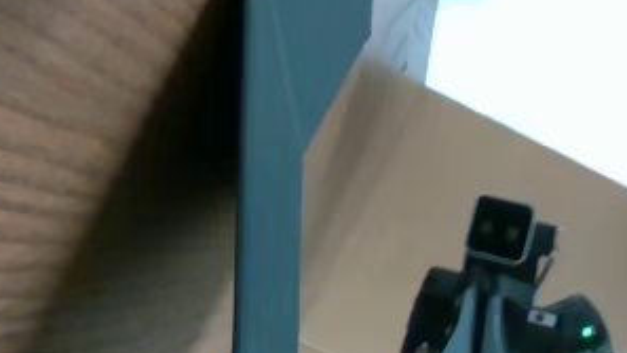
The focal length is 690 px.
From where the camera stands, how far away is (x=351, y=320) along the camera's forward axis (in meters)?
0.982

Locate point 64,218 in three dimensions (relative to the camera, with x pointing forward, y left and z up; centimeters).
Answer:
(15.8, 5.6, -1.0)

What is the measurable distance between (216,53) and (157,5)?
4.5cm

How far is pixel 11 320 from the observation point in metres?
0.155

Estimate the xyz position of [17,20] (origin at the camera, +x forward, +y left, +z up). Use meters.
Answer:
(0.114, 0.047, 0.024)

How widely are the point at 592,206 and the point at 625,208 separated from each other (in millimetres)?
49

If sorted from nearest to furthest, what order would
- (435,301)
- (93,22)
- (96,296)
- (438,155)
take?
1. (93,22)
2. (96,296)
3. (435,301)
4. (438,155)

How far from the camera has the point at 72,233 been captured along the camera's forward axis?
0.165 meters

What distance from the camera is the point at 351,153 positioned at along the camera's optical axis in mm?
582

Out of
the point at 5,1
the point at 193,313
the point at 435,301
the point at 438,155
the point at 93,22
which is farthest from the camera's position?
the point at 438,155

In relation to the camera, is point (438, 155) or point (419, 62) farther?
point (438, 155)

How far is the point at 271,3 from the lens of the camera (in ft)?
0.712

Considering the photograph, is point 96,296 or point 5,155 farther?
point 96,296

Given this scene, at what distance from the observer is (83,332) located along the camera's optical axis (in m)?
0.198

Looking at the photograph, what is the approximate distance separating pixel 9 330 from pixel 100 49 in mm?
68

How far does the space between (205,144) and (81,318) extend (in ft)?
0.223

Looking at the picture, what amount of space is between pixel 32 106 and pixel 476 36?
2.154 ft

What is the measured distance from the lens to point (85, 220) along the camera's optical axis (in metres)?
0.168

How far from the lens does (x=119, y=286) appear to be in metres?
0.209

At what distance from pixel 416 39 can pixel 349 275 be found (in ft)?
1.443

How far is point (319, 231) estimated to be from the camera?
631 mm

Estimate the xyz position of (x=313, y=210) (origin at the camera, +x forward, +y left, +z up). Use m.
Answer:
(0.528, 0.000, -0.027)

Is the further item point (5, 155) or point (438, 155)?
point (438, 155)
